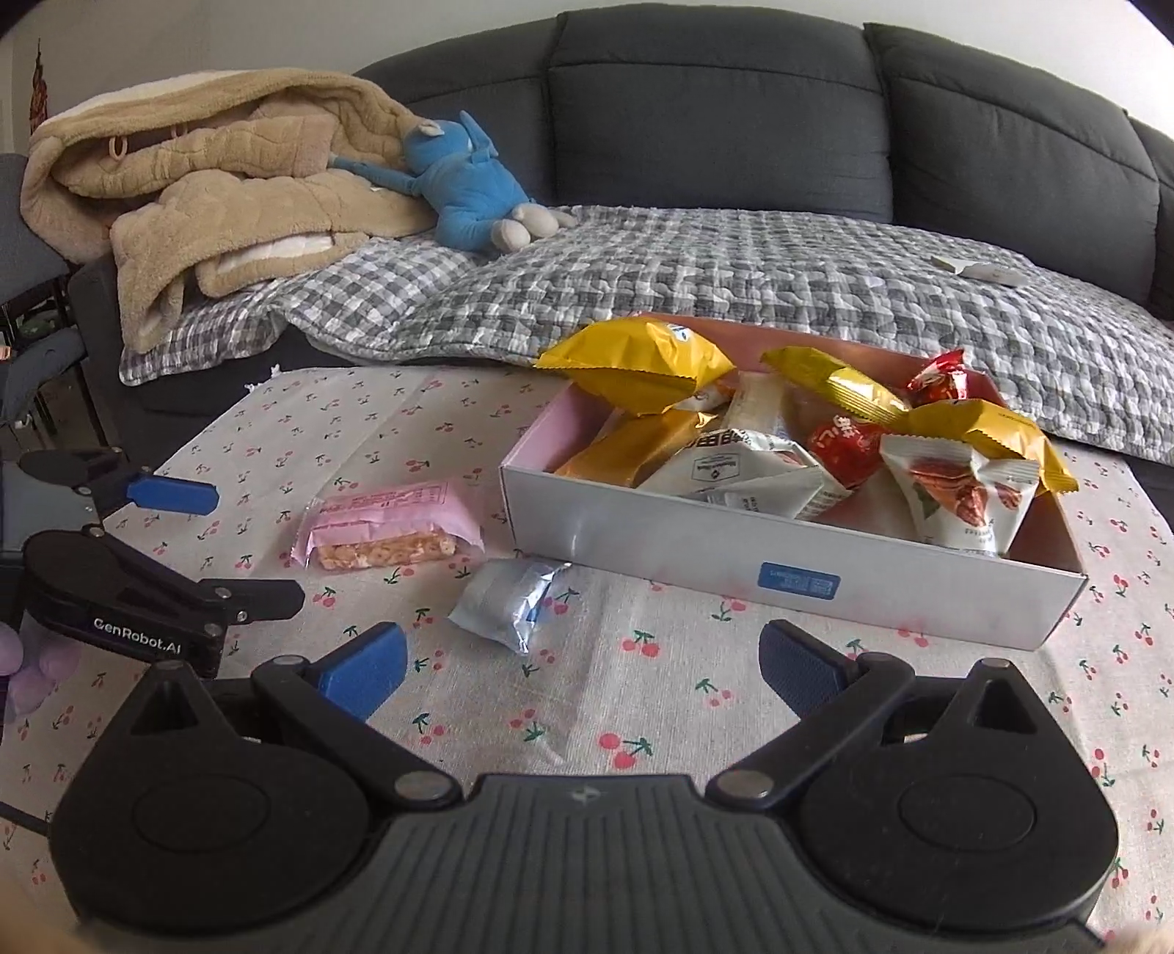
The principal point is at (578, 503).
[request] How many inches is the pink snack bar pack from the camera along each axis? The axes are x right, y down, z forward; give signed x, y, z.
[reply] (-3.5, 0.5, 9.5)
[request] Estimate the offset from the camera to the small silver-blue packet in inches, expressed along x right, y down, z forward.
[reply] (-1.1, 1.5, 8.3)
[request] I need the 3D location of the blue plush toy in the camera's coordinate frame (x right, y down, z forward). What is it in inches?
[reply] (-6.0, -16.9, 25.5)
